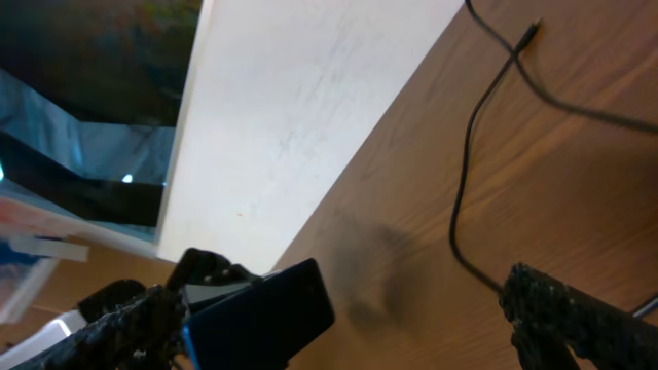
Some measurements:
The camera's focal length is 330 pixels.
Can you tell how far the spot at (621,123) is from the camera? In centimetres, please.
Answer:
Measured from the camera, the spot at (621,123) is 21 centimetres away.
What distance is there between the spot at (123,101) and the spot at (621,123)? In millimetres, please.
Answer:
The spot at (123,101) and the spot at (621,123) are 833 millimetres apart.
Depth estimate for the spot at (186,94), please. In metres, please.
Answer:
The camera sees the spot at (186,94) at a depth of 0.67 metres.
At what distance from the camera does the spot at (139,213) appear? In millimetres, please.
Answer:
The camera sees the spot at (139,213) at a depth of 985 millimetres.
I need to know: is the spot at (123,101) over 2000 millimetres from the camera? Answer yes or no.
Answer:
no
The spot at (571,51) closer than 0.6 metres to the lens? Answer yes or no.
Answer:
yes
